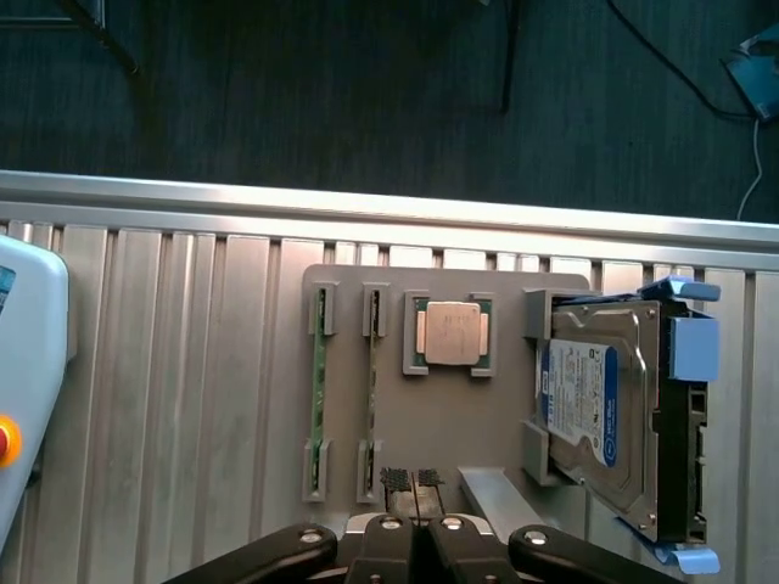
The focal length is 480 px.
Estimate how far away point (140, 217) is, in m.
0.35
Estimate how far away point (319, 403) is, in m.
0.33
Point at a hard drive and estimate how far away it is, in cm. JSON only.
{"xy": [623, 422], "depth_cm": 22.0}
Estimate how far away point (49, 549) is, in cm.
33.6
